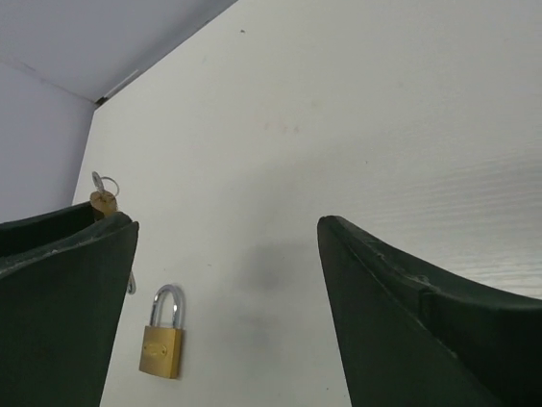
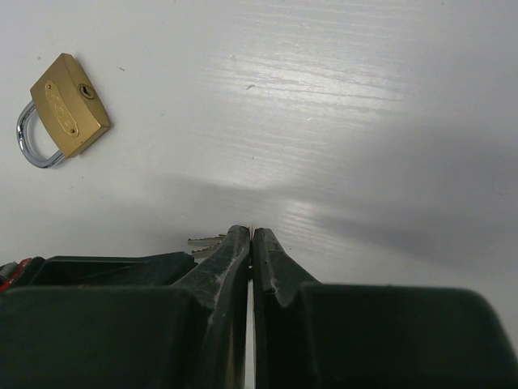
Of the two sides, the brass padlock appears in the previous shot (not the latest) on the left.
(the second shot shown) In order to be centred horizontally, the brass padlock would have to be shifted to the right.
